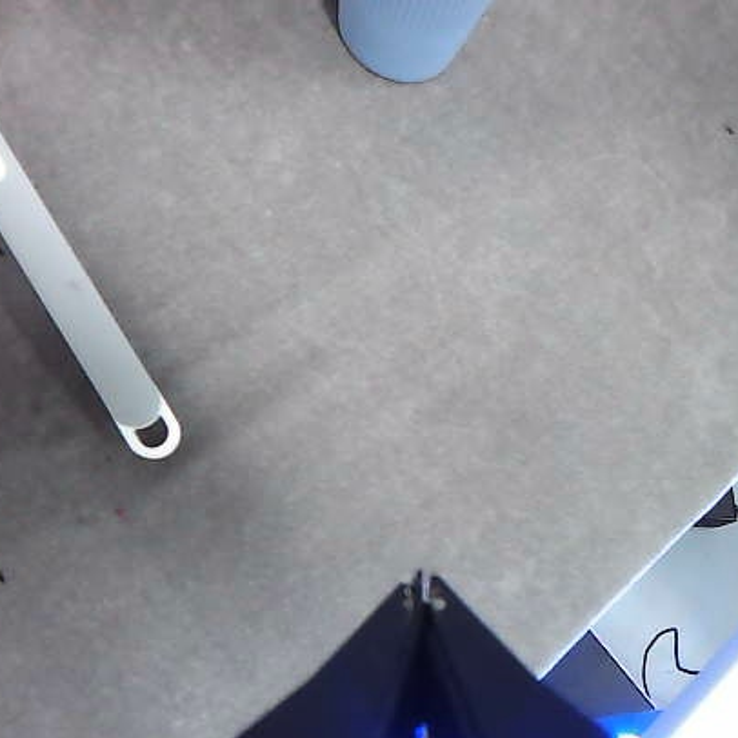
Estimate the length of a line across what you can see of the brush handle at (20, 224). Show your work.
True size ≈ 1.9 cm
Endpoints: (1, 237), (47, 209)
Apparent size = √((47 - 1)² + (237 - 209)²) = 54 px
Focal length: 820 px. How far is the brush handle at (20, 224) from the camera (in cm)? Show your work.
Depth = focal length × true size / apparent size = 820 × 1.9 / 54 = 28.9 cm
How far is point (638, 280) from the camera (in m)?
0.38
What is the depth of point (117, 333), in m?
0.30
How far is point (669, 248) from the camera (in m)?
0.39
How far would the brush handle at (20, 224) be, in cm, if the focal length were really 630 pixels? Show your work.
Depth = focal length × true size / apparent size = 630 × 1.9 / 54 = 22.2 cm
